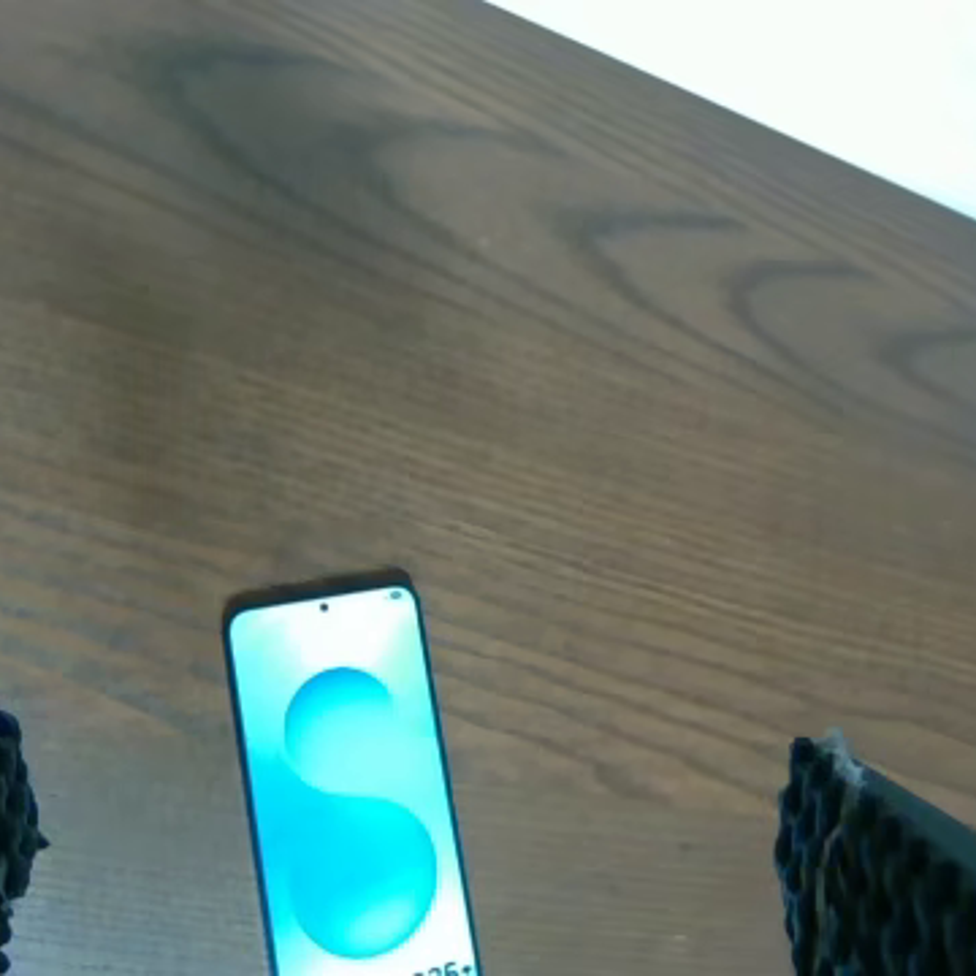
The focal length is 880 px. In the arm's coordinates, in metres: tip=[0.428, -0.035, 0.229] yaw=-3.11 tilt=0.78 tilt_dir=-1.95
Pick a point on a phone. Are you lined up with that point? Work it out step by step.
Phone: at (359, 852)
Spot straight below the gripper: (164, 733)
Error right in the image ≈ 0.069 m
Error up in the image ≈ -0.041 m
Image right, in the arm's axes = (cos(yaw), sin(yaw)) = (cos(-3.11), sin(-3.11)) = (-1.000, -0.032)
Image up, in the arm's axes = (-sin(yaw), cos(yaw)) = (0.032, -1.000)
Move = error right × image right + error up × image up = 0.069 × (-1.000, -0.032) + (-0.041) × (0.032, -1.000) = (-0.070, 0.039) m
Goal = tip + move = (0.428, -0.035) + (-0.070, 0.039) = (0.358, 0.004) m
Length of the move = √((-0.070)² + 0.039²) = 0.080 m
Lined up (within 0.02 m)? 0.080 ≥ 0.02, so no
